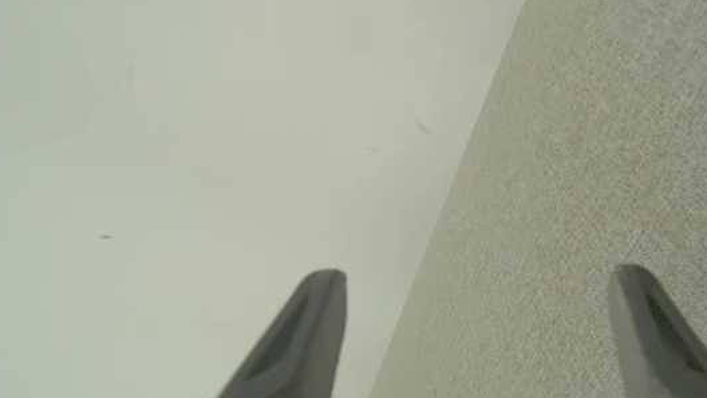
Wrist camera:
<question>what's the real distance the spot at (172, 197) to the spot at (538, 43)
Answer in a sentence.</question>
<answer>I'd say 43.1 cm.</answer>
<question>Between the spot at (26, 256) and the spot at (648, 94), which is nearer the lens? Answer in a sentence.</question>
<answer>The spot at (648, 94) sits closer.</answer>
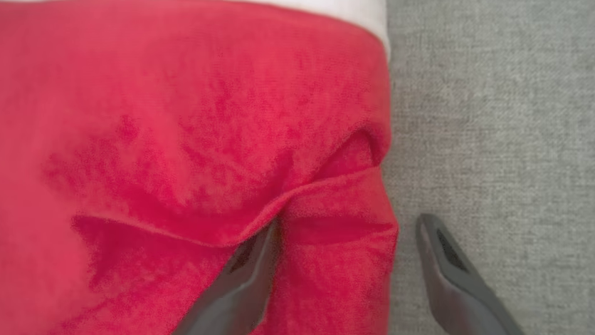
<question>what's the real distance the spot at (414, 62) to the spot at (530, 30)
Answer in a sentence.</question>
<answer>I'd say 3.2 cm.</answer>
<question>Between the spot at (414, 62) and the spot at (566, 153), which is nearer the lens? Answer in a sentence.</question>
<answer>The spot at (566, 153) sits closer.</answer>
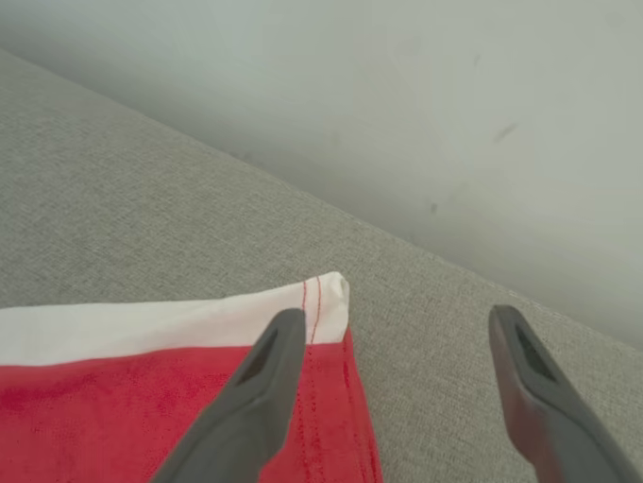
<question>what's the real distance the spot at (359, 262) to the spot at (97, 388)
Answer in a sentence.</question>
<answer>I'd say 11.1 cm.</answer>
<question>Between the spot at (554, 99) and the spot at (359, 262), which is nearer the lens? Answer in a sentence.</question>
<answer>The spot at (359, 262) sits closer.</answer>
